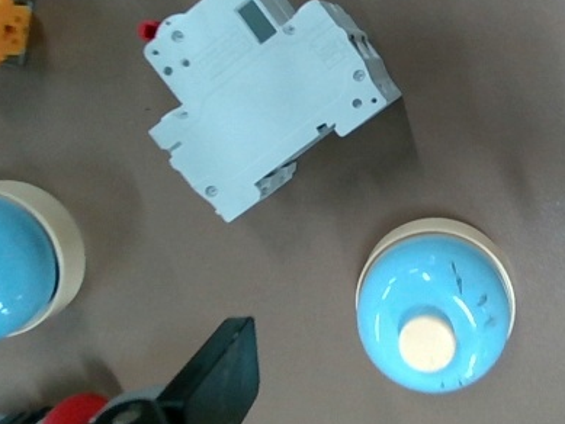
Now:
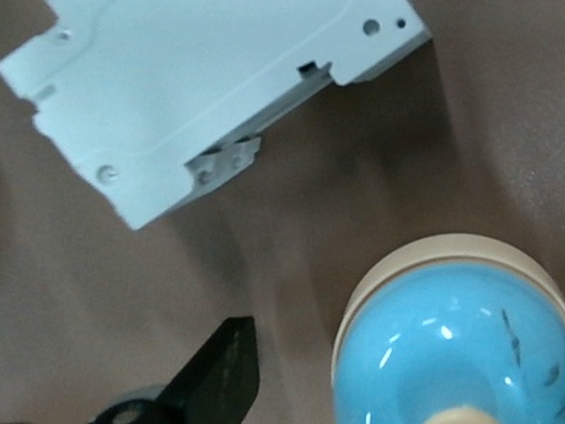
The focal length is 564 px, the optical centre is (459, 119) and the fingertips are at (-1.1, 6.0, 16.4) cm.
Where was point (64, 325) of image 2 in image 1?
[179, 284]
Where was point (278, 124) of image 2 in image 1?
[307, 155]
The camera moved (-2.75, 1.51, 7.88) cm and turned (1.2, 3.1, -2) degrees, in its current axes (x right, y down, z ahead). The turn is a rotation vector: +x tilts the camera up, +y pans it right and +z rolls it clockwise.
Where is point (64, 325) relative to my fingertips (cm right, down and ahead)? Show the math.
Match in image 1: (179, 284)
Lens distortion: small
With the camera's turn undone = (179, 284) rotated by (-1.2, -3.1, 2) degrees = (132, 291)
Shift in x = 132 - 64 = 68 px
Pixels from centre = 132 - 459 = -327 px
Depth = (focal length × move right - pixels from centre × move ahead) / shift = (564 × (-2.75) - (-327) × 7.88) / 68 = (-1551 - (-2576.76)) / 68 = 1025.76 / 68 = 15.1 cm
Right of the camera ≈ -10.7 cm
Down from the camera ≈ 5.6 cm
From the fingertips = (right, down, depth) - fingertips = (-10.7, 5.6, 15.1) - (-1.1, 6.0, 16.4) = (-9.6, -0.4, -1.3) cm
If I closed now, would that point be between the fingertips? no
